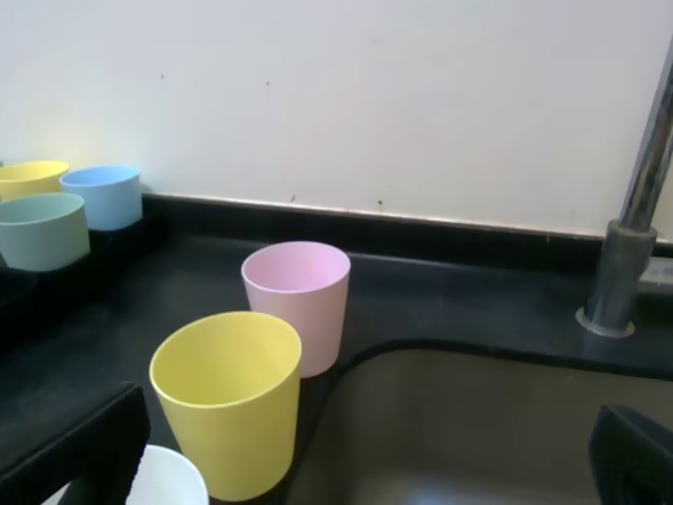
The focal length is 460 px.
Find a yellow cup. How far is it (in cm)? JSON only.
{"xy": [226, 362], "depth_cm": 27.6}
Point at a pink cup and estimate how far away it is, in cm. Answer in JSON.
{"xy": [295, 272], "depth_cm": 36.0}
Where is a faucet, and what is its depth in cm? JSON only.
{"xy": [631, 272], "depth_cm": 37.6}
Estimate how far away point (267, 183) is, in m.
0.530
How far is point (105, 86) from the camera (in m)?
0.515
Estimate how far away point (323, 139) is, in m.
0.495
